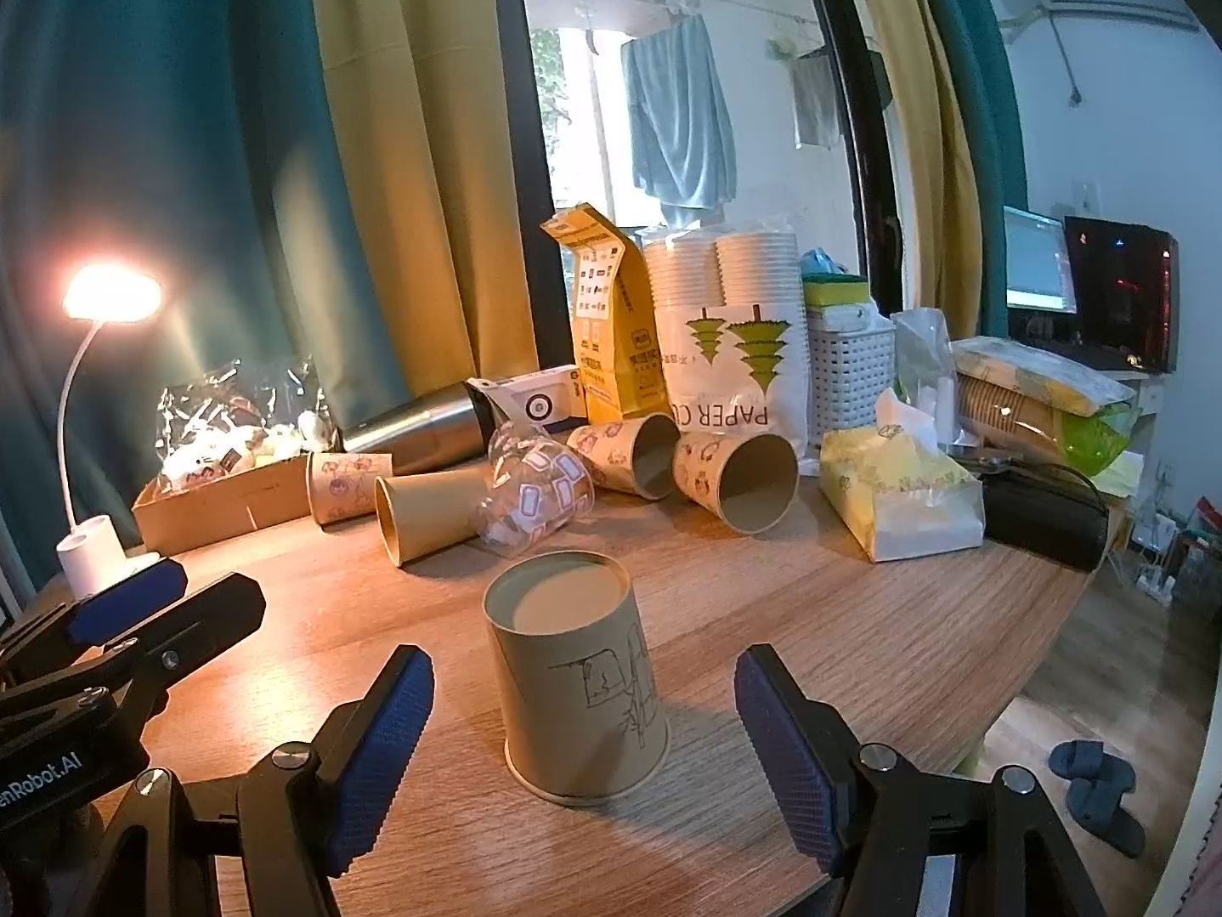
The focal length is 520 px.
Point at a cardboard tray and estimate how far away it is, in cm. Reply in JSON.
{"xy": [249, 501], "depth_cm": 47.5}
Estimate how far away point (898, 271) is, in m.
0.93
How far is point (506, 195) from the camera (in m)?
0.52
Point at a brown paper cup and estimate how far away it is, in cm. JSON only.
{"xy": [584, 716], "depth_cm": 17.2}
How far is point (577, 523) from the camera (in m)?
0.41
